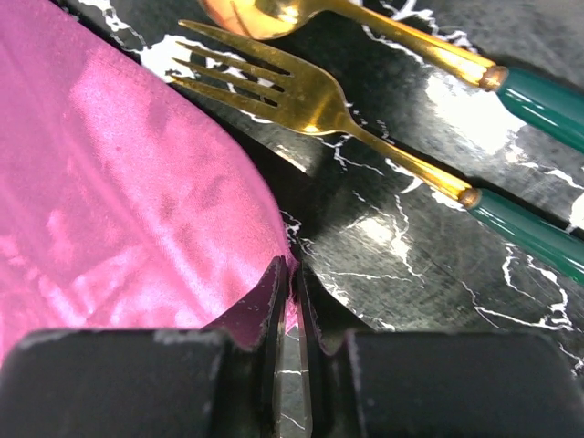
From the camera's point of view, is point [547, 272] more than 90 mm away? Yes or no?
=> Yes
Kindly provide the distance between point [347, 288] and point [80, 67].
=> 144 mm
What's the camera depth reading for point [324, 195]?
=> 146 mm
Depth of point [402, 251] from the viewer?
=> 153 mm
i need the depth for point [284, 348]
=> 205 mm
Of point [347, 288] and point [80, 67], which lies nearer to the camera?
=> Point [80, 67]
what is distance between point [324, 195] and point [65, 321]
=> 201 mm
